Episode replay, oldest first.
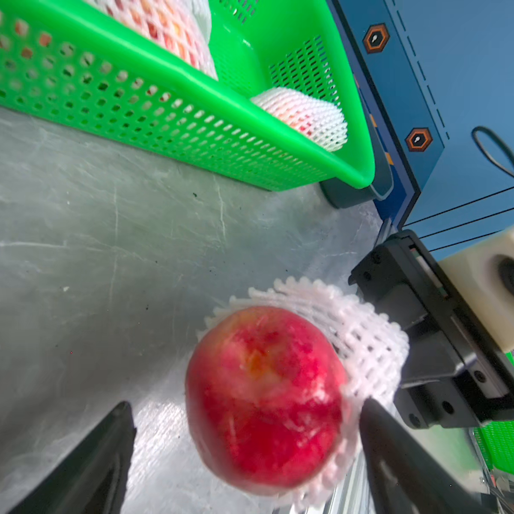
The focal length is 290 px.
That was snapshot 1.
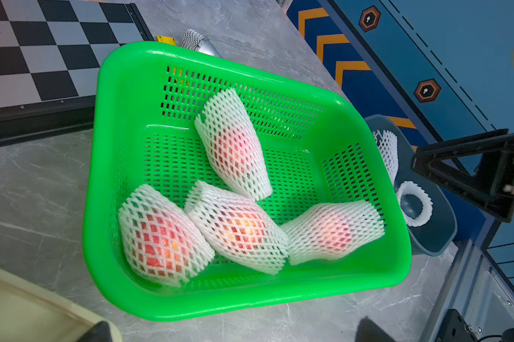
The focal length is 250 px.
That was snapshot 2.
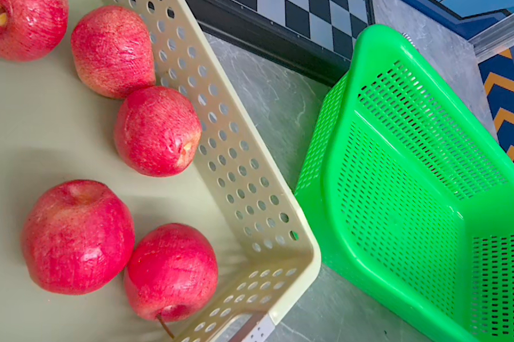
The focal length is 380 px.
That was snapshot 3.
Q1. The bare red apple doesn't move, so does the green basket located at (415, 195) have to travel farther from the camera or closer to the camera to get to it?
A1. closer

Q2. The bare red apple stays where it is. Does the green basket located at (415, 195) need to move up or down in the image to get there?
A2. down

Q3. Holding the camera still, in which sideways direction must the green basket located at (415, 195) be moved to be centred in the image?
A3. left

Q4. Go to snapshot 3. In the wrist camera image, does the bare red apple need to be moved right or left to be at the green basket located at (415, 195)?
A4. right

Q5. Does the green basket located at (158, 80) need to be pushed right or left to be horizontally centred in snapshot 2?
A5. right

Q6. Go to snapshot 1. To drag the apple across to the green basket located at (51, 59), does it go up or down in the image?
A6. up

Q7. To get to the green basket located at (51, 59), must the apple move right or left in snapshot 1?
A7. left

